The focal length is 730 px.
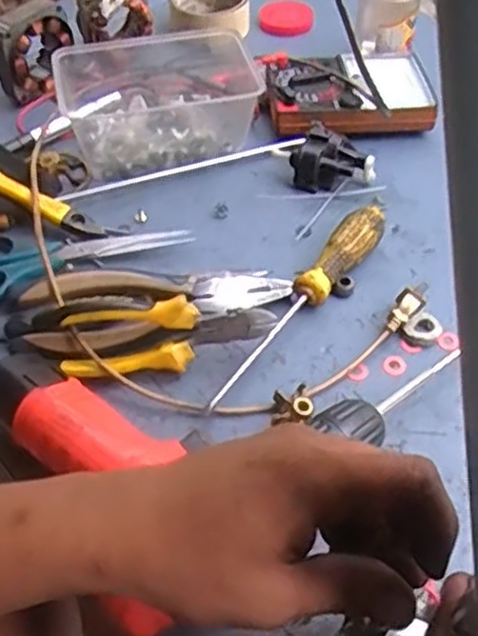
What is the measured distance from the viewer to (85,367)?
0.489 meters

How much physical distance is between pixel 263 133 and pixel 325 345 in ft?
0.833

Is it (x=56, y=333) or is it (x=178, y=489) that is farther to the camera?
(x=56, y=333)

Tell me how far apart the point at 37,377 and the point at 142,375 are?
0.075 meters

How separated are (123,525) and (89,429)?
0.147 metres

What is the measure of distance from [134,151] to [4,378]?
268 millimetres

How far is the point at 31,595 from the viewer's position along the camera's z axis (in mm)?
285

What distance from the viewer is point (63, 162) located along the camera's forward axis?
646 millimetres

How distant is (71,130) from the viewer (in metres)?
0.679

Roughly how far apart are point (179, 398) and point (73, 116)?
0.327 meters

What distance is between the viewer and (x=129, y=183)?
63.7 centimetres

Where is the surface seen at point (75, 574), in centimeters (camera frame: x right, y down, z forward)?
(-6.3, 9.9, 28.0)

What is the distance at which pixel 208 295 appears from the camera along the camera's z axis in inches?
20.84

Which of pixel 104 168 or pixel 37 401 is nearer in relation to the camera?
pixel 37 401

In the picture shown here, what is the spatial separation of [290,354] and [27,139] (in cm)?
32.8

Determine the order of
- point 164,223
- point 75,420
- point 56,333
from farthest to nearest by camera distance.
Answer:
point 164,223
point 56,333
point 75,420

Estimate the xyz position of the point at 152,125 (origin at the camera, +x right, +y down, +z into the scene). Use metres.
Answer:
(-0.080, -0.179, 0.681)

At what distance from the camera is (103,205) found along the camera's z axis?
0.622 meters

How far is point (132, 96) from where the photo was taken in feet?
2.273

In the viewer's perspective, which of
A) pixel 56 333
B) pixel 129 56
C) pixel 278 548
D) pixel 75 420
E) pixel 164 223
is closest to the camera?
pixel 278 548

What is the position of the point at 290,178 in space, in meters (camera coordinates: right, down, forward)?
(0.045, -0.122, 0.639)

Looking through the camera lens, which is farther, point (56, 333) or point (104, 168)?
point (104, 168)

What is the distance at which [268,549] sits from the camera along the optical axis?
0.896 ft
